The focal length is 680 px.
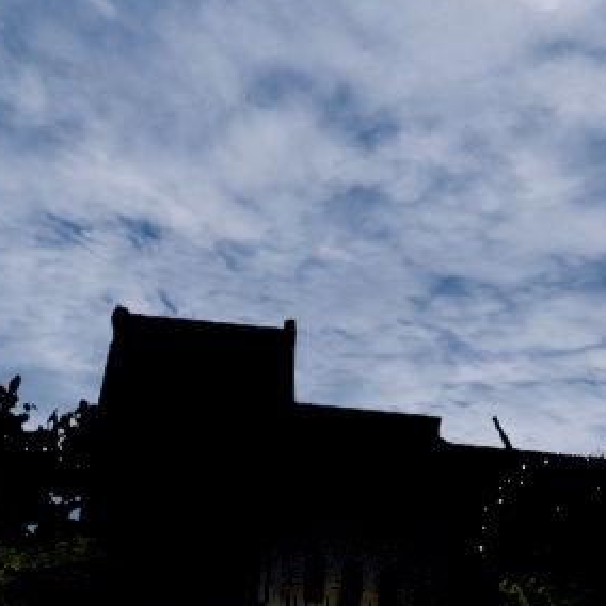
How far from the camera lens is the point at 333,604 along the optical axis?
17.6 metres

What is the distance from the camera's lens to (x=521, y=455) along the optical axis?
1837cm

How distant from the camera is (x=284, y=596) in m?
17.7

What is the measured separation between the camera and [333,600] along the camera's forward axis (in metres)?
17.7

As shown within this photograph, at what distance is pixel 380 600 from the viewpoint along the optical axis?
58.5ft
